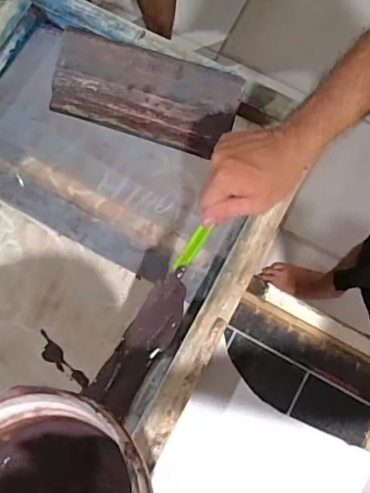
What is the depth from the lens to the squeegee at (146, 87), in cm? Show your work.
Edge pixels: (56, 64), (234, 121)
True size across the view ≈ 24.6 cm
Size in pixels = √((234 - 56)² + (121 - 64)²) = 187 px
Focal length ≈ 500 px
Distance from the camera = focal length · true size / size in pixels = 500 · 24.6 / 187 = 65.8 cm
